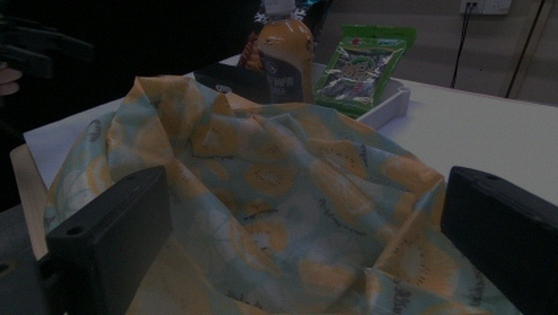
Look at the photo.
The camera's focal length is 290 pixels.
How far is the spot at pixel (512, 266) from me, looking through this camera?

I'd estimate 6.9cm.

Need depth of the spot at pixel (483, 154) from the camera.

The spot at pixel (483, 154) sits about 30.4cm away.

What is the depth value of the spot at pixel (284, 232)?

Close to 21.0cm.

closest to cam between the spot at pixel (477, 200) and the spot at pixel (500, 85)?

That's the spot at pixel (477, 200).

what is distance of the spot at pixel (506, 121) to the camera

About 35.2cm from the camera.

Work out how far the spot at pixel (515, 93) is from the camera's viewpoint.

126.2cm from the camera.

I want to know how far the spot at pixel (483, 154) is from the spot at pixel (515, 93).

Best guess: 130.0cm.

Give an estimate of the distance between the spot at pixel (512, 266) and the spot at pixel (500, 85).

The distance is about 157.1cm.

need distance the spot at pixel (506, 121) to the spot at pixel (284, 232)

I get 32.8cm.

